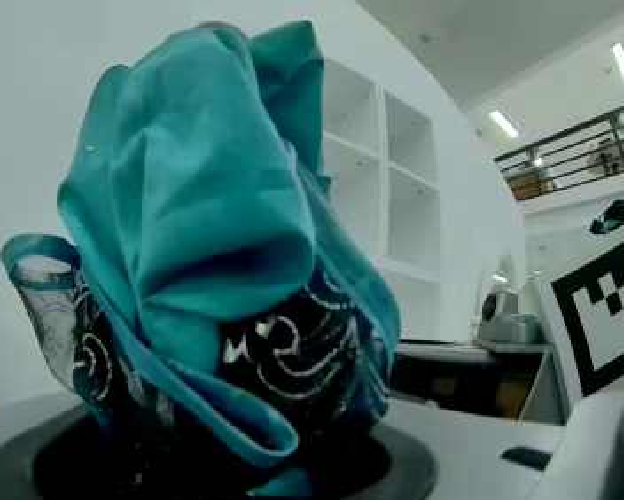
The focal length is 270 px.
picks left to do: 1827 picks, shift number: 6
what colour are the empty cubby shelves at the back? the cubby shelves are white.
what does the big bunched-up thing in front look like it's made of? it looks like it's made of soft fabric, with some sheer patterned parts.
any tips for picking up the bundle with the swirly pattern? grip a thick fold, avoid snagging the sheer bits
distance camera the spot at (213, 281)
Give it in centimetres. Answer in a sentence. From where the picture was taken, the spot at (213, 281) is about 7 cm away.
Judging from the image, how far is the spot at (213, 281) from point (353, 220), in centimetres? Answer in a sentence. The distance separating the spot at (213, 281) and point (353, 220) is roughly 90 cm.
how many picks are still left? there are 1827 picks left to do.
